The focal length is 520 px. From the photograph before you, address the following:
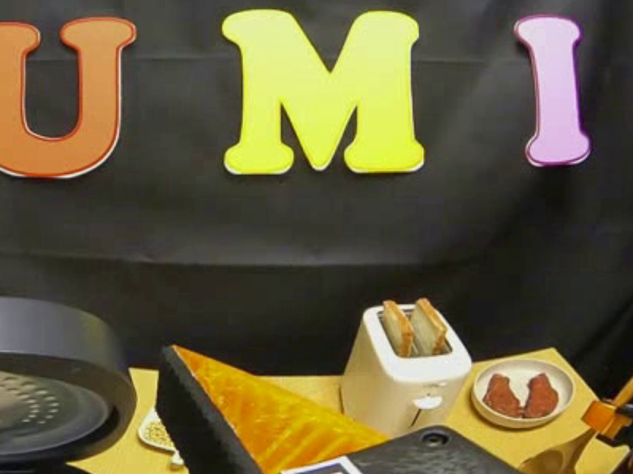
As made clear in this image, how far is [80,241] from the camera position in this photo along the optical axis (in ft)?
2.440

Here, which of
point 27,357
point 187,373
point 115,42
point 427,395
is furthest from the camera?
point 115,42

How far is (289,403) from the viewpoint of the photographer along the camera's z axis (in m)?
0.126

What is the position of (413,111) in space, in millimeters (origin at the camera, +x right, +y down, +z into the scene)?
(170, -213, 806)

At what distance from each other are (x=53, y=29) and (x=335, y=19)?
0.464 m

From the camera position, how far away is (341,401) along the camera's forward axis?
75.0cm

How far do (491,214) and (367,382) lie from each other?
0.375 metres

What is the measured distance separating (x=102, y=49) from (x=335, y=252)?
528 millimetres

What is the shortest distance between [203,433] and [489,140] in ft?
2.655

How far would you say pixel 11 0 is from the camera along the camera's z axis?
2.045 feet

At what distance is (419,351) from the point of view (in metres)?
0.631

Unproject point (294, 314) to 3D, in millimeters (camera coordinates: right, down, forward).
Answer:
(-30, 144, 850)

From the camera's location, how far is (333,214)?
0.832 meters

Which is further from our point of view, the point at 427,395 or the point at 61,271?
the point at 61,271

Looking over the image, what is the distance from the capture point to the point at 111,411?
0.895 ft

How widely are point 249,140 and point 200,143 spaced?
78 mm

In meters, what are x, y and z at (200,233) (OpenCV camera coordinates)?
(-0.183, -0.006, 0.789)

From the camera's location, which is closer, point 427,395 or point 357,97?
point 427,395

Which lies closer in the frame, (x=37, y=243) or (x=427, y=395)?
(x=427, y=395)

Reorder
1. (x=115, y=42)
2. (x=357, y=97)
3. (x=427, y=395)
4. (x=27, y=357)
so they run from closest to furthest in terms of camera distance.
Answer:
1. (x=27, y=357)
2. (x=427, y=395)
3. (x=115, y=42)
4. (x=357, y=97)

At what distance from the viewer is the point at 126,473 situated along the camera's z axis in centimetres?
52.6

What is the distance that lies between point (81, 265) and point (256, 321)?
307 millimetres

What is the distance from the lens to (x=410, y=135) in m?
0.817
